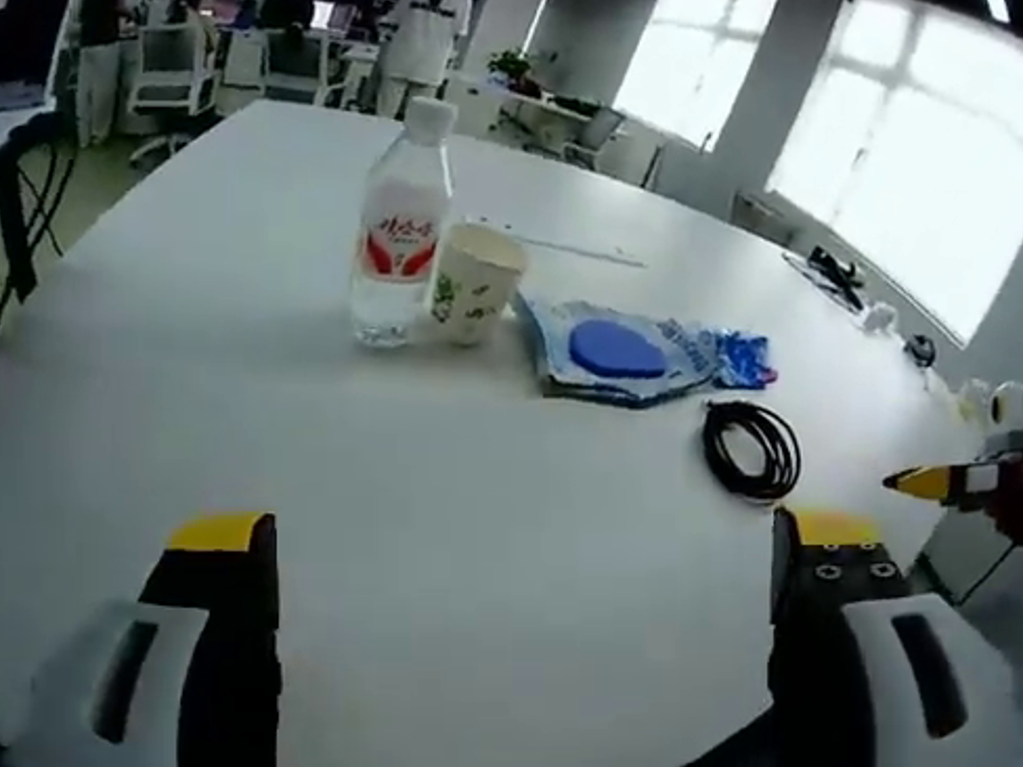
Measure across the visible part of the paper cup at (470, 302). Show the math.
True size: about 9.5 cm
Edge pixels: (456, 344), (494, 231)
Apparent size = sqrt((494 - 456)^2 + (344 - 231)^2) = 119 px
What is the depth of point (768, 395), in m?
0.469
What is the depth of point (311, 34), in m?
1.903
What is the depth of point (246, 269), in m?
0.327
